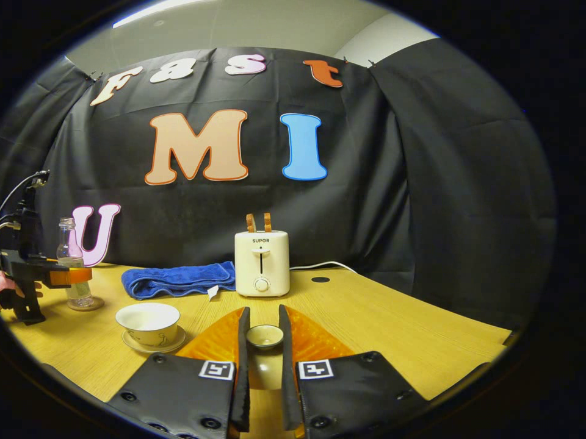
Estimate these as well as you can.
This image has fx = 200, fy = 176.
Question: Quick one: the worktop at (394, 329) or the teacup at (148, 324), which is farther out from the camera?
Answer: the worktop

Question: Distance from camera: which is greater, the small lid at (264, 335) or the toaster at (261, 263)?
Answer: the toaster

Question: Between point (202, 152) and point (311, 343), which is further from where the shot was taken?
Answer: point (202, 152)

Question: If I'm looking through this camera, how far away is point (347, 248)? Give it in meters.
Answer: roughly 0.832 meters

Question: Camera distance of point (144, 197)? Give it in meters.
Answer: roughly 0.646 meters

